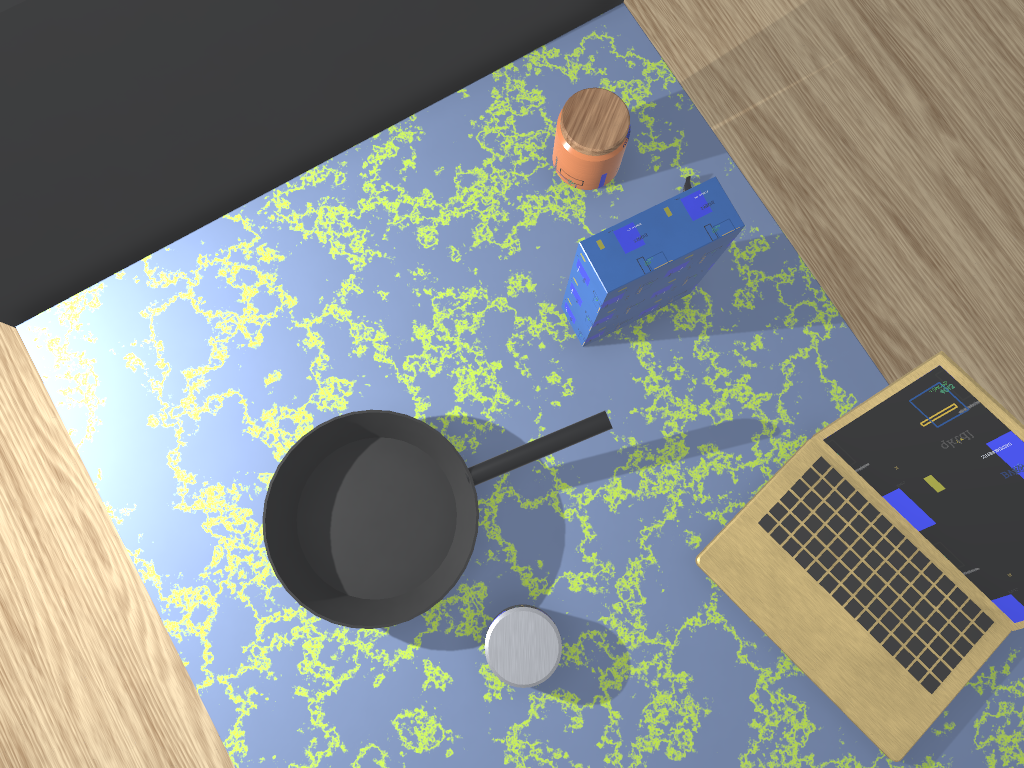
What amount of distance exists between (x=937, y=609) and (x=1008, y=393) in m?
0.898

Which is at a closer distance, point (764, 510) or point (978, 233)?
point (764, 510)

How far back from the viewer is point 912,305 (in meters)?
1.583

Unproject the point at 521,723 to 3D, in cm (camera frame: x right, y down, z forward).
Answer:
(1.1, 37.9, 84.9)

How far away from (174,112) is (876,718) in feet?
3.237

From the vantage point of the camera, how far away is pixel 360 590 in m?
0.869

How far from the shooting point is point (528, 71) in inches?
39.20

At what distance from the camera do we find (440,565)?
87.5 cm

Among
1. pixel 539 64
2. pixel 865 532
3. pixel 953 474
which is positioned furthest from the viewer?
pixel 539 64

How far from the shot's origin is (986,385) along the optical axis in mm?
1554

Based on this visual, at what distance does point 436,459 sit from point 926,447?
1.766ft

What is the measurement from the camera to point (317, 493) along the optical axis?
888mm

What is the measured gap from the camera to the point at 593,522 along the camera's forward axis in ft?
2.921

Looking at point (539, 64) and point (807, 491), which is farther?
point (539, 64)

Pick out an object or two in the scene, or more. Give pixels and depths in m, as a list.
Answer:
- box (648, 260): 0.720 m
- jar (591, 138): 0.869 m

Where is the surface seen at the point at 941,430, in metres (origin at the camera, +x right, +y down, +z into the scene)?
(0.448, 0.048, 0.792)

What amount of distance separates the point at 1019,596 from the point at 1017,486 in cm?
15.0

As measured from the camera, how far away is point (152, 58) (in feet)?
2.255
